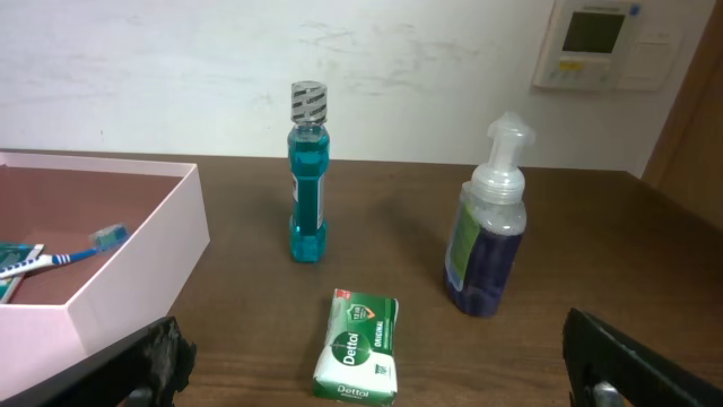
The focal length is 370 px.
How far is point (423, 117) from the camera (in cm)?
60.3
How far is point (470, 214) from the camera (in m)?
0.308
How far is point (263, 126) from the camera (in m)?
0.595
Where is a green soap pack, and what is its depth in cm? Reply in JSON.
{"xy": [355, 373], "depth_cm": 24.2}
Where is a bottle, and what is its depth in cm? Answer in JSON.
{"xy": [490, 221], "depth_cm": 29.5}
